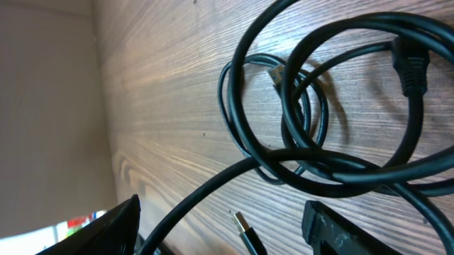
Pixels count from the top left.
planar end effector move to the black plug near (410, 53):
Right: 100 mm; up: 56 mm
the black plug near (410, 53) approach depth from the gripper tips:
57 mm
